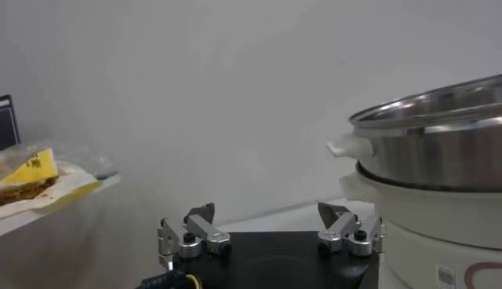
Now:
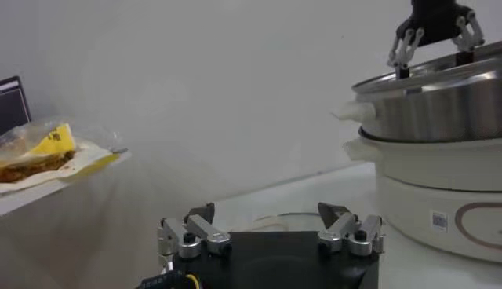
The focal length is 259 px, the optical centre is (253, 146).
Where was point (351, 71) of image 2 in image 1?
[350, 97]
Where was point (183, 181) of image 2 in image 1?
[174, 206]
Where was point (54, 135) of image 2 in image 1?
[34, 162]
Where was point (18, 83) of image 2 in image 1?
[9, 102]
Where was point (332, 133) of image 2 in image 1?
[331, 160]
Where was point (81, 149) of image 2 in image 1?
[66, 173]
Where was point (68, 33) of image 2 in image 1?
[63, 53]
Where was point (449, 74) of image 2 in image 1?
[455, 116]
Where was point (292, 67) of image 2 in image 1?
[290, 92]
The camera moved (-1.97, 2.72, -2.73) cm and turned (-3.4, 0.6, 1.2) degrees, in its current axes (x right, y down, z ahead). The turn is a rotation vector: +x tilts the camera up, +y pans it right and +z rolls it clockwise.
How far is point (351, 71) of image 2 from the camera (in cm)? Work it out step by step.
Match in image 1: (350, 97)
Lens distortion: small
With the camera's turn undone = (350, 97) rotated by (3.4, -0.6, -1.2) degrees = (347, 79)
Parallax in y = 79 - 71 = 8 px, too small to triangulate
Estimated depth ≈ 64.0 cm
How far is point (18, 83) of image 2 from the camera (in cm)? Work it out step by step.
Match in image 1: (9, 102)
Lens distortion: small
With the camera's turn undone = (9, 102) rotated by (3.4, -0.6, -1.2) degrees = (0, 91)
Parallax in x = 0 - 18 = -18 px
Pixels from centre = 0 - 253 = -253 px
Depth = (focal length · move right - pixels from centre · move ahead) / parallax = (259 · (-1.97) - (-253) · (-2.73)) / (-18) = (-510.23 - 690.69) / (-18) = -1200.92 / (-18) = 66.7 cm
